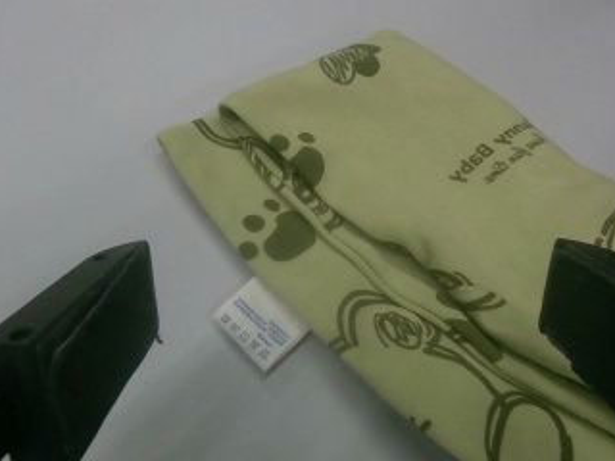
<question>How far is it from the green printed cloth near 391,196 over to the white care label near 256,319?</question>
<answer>approx 6.7 cm</answer>
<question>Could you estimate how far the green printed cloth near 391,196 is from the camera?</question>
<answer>It's 15.7 cm away.</answer>
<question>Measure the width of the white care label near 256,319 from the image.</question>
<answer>It's about 2.6 cm across.</answer>
